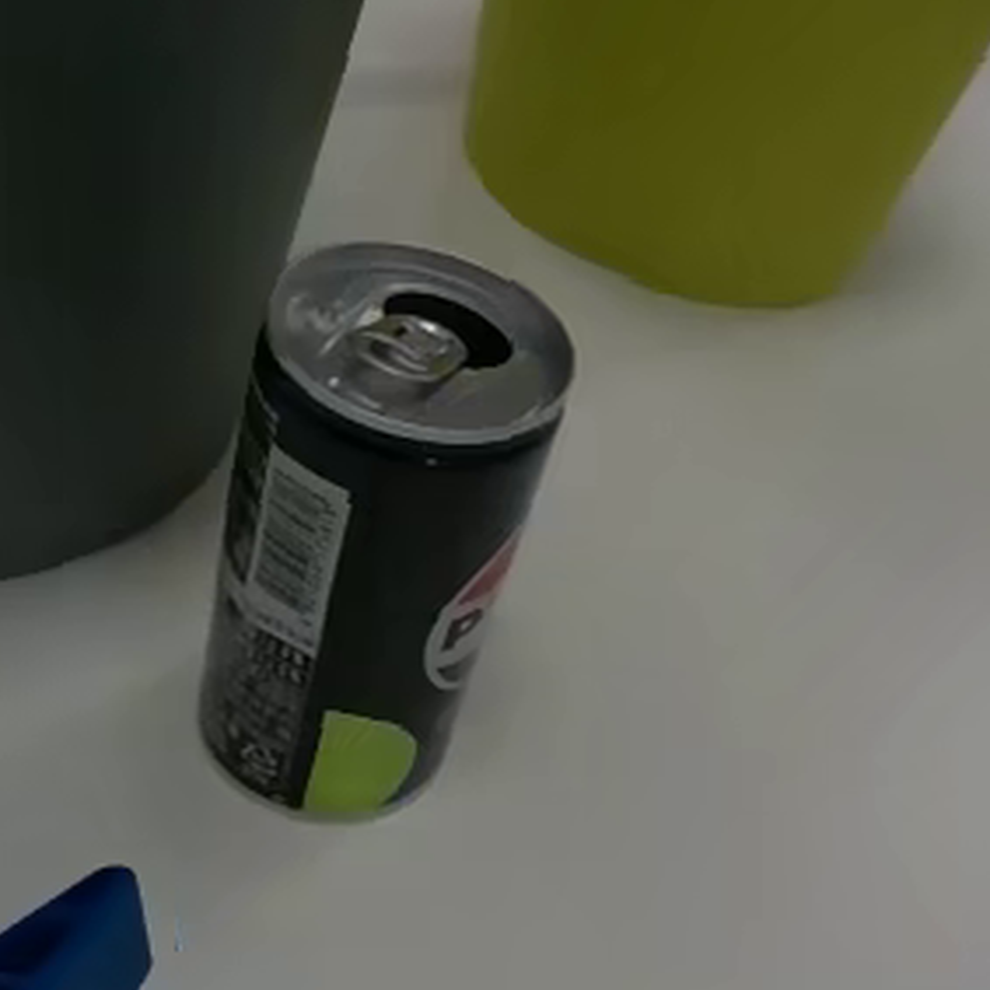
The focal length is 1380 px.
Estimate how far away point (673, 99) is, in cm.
41.4
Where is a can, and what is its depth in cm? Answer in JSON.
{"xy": [390, 453], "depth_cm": 21.2}
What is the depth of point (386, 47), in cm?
52.7
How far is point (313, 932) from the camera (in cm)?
25.4
